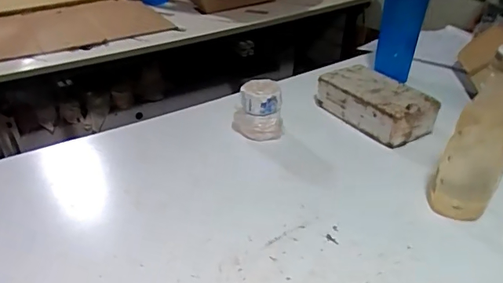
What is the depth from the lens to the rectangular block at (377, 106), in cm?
80.8
